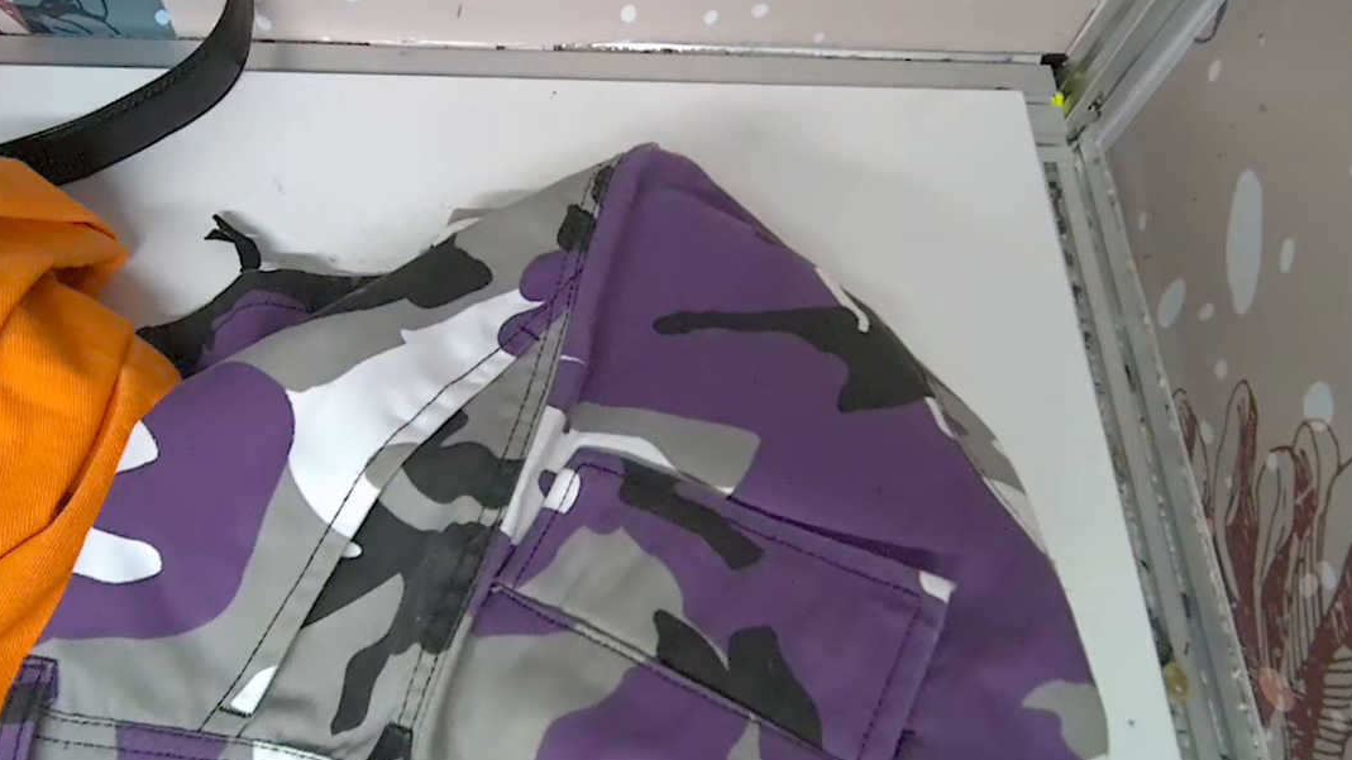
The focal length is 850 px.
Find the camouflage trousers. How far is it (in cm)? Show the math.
Pixel: (717, 545)
Edges: (38, 645), (1079, 645)
Size in the image = 1079 − 38 = 1041 px
Physical size ≈ 32.6 cm
Distance = focal length × physical size / size in the image = 850 × 32.6 / 1041 = 26.6 cm
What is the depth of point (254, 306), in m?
0.386
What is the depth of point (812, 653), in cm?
26.8
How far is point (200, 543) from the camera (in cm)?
28.3
